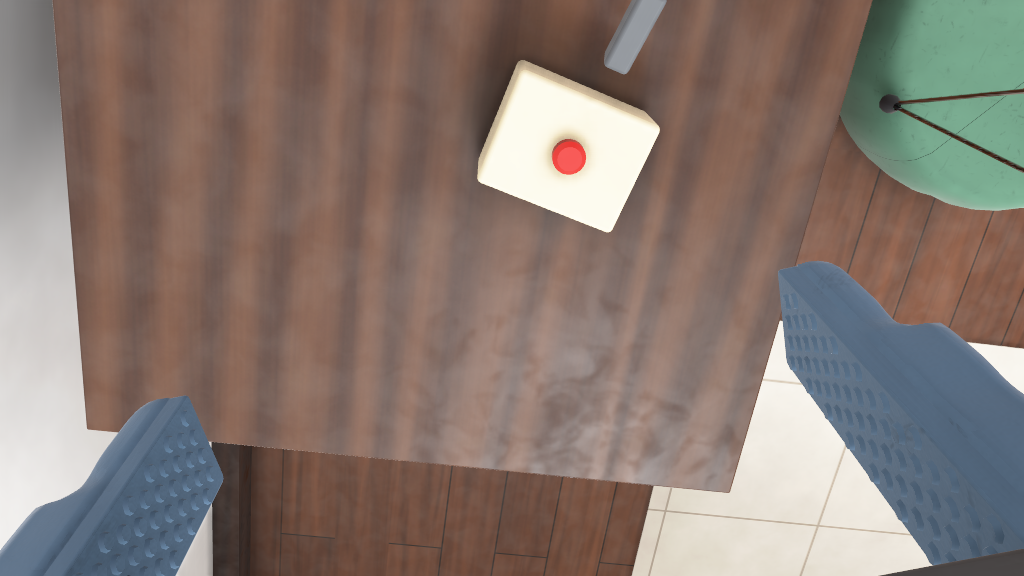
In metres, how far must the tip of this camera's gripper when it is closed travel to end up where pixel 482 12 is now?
0.444

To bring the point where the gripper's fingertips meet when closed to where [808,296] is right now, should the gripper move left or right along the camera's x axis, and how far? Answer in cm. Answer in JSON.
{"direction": "right", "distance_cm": 5.3}

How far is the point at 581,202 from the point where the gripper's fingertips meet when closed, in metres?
0.401

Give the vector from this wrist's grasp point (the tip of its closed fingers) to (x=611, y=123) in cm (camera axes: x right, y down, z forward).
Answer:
(6.9, -12.4, 37.0)

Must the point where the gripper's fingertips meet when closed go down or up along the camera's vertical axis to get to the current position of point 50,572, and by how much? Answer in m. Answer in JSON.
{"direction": "down", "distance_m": 0.021}

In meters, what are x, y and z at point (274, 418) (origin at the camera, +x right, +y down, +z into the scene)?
(-0.197, 0.108, 0.665)

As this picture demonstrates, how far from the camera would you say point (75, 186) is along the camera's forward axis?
586 millimetres

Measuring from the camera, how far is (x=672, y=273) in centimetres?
62.3

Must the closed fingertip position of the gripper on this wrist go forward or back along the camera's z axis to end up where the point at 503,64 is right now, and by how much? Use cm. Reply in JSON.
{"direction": "forward", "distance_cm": 40.8}

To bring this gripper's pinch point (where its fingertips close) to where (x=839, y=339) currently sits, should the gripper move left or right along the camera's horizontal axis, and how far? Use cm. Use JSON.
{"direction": "right", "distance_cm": 5.3}

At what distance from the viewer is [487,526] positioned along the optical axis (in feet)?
5.876

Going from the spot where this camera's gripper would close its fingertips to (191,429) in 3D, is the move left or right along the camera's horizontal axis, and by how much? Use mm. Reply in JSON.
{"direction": "left", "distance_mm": 55}

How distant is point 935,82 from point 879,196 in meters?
0.331

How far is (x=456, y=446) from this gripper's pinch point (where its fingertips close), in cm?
54.3

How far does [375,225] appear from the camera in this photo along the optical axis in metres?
0.603

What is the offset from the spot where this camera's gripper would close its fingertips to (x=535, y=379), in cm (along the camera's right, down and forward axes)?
(2.4, 5.8, 50.5)

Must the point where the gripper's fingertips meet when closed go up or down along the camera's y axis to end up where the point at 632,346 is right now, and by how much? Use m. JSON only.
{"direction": "down", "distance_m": 0.030}

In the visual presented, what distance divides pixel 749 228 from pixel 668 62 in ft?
0.465

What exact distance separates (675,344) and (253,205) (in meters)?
0.344

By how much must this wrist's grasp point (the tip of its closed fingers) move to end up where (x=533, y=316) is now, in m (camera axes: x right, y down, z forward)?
(0.021, 0.006, 0.483)
